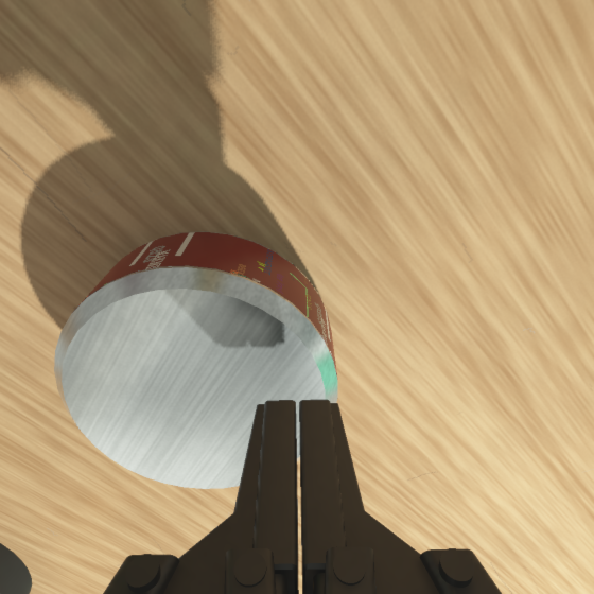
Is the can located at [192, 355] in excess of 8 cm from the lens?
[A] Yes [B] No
[A] Yes
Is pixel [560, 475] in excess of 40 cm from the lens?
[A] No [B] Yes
[A] No
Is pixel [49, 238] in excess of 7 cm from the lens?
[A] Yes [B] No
[A] Yes
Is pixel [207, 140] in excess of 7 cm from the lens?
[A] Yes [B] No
[A] Yes
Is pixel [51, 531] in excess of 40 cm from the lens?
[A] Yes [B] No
[B] No
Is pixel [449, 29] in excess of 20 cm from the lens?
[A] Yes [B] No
[B] No
